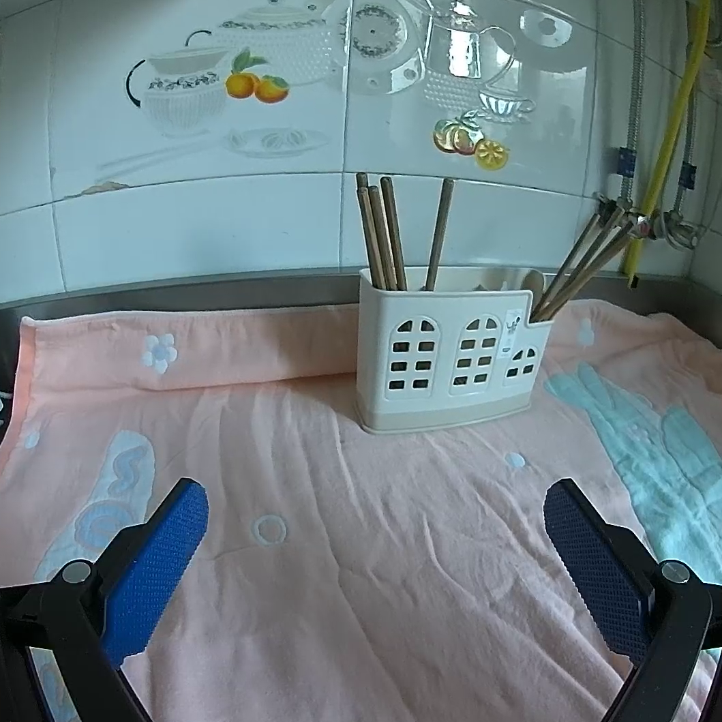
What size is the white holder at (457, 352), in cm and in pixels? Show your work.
Real span ≈ 15.6 cm
Edges: (454, 267), (454, 425)
Span in pixels = 425 - 267 = 158 px
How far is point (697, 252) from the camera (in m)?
0.596
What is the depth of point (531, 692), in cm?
18.2
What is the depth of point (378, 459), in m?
0.365
